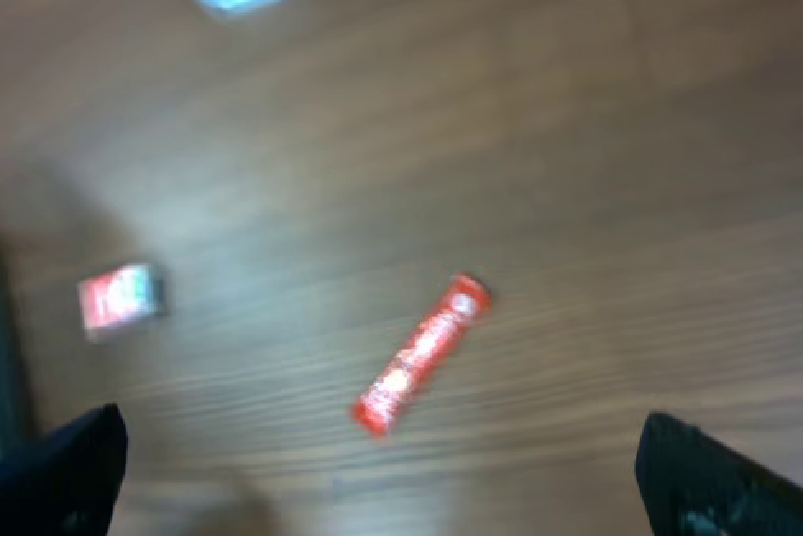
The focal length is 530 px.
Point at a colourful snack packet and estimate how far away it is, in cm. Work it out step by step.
Location: (463, 304)
Endpoints: (364, 425), (479, 283)
Size in the image = sqrt((479 - 364)^2 + (425 - 283)^2) = 183 px
Physical size: about 15.9 cm
Depth = focal length * physical size / size in the image = 530 * 15.9 / 183 = 46.0 cm
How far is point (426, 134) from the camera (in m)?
0.475
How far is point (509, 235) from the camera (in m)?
0.441
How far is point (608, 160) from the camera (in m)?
0.422
